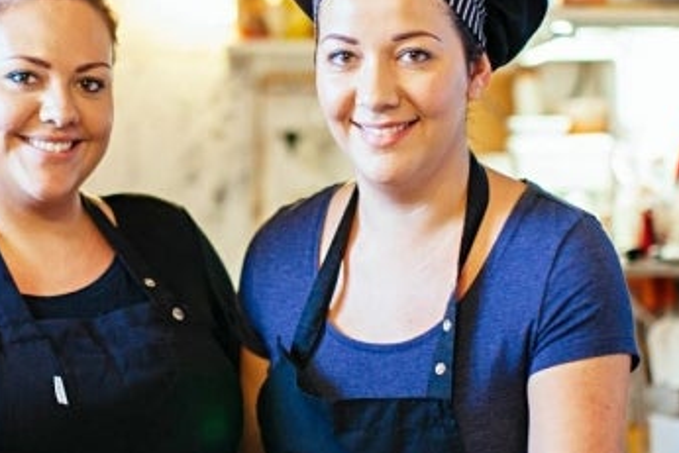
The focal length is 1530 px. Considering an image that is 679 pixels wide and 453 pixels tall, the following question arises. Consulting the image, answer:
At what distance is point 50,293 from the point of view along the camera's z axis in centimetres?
190

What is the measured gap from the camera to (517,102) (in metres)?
4.10

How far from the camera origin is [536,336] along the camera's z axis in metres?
1.71

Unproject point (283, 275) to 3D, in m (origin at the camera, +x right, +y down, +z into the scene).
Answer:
(-0.07, 0.06, 1.93)

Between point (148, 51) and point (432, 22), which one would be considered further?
point (148, 51)

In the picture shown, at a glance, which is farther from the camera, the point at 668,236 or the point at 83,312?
the point at 668,236

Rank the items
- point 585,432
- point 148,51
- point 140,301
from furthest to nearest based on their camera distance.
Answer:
point 148,51 → point 140,301 → point 585,432

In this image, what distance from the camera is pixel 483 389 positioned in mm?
1726

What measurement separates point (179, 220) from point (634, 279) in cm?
145

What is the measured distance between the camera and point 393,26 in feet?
5.64

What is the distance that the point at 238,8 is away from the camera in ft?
13.4

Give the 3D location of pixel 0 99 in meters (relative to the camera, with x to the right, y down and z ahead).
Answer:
(-0.42, -0.16, 1.86)

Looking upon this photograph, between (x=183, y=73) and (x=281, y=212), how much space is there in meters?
2.40

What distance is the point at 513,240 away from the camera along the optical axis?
1.77 m

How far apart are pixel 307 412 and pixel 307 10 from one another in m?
0.50

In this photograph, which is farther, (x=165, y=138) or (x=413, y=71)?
(x=165, y=138)

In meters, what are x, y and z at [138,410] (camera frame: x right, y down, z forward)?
(-0.25, 0.23, 1.87)

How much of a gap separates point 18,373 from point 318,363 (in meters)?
0.36

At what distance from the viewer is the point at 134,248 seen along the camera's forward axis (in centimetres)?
203

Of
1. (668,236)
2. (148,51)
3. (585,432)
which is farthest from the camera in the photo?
(148,51)

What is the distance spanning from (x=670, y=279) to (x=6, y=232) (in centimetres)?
175

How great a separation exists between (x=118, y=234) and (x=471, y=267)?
0.51 meters

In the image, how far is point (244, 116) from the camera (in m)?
4.37
